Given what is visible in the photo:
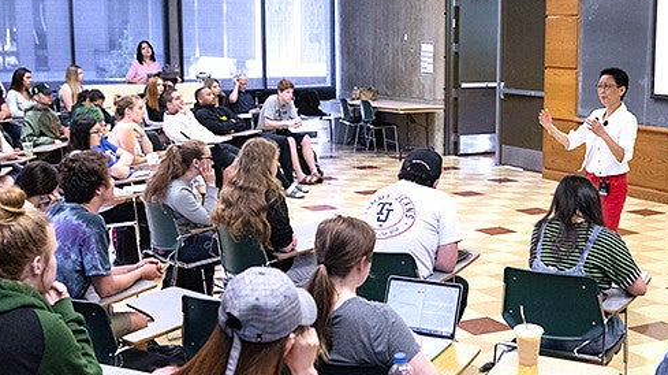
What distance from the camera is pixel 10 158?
26.1 feet

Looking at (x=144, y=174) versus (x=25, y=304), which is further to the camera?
(x=144, y=174)

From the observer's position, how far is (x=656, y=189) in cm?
995

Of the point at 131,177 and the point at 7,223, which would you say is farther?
the point at 131,177

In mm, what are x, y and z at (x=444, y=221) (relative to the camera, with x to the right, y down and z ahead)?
(553, 167, 4684)

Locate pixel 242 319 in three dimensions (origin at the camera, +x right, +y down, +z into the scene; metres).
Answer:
(-0.19, 0.28, 2.03)

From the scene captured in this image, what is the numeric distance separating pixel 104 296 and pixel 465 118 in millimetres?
10103

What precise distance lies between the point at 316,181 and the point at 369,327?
8.62m

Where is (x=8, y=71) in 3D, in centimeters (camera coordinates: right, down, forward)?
(-501, -178, 1487)

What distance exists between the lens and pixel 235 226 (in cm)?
511

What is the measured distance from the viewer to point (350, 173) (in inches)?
492

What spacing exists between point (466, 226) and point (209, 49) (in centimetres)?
835

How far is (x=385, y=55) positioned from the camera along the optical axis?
15074 millimetres

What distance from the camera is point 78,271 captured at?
13.7 feet

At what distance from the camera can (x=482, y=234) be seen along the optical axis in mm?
8432

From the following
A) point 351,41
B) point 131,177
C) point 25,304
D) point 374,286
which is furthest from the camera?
point 351,41

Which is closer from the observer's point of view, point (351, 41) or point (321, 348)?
point (321, 348)

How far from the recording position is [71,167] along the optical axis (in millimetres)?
4404

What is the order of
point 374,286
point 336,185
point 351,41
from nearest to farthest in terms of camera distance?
point 374,286, point 336,185, point 351,41

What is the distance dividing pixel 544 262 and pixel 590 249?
0.22 meters

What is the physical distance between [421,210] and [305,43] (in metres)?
12.2

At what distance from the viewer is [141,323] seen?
401 centimetres

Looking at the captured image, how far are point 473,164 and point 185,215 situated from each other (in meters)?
7.65
